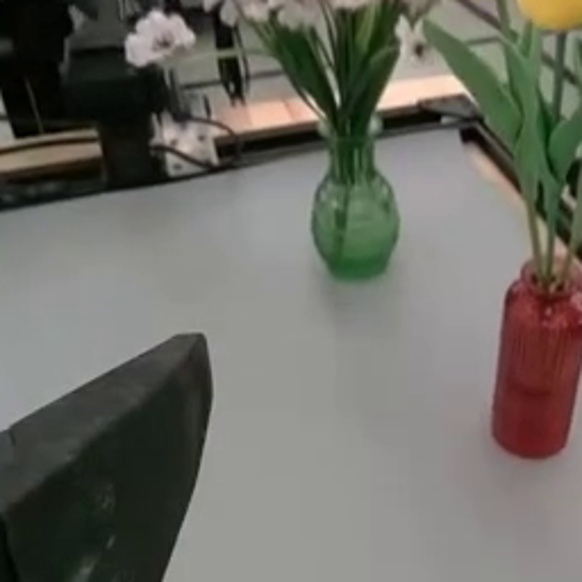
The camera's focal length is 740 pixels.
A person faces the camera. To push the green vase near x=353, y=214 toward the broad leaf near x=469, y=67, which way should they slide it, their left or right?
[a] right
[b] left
[b] left
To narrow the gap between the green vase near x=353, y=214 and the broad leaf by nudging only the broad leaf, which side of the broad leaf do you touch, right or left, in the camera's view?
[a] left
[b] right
[b] right
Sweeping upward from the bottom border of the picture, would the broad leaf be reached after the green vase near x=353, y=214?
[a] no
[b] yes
[b] yes
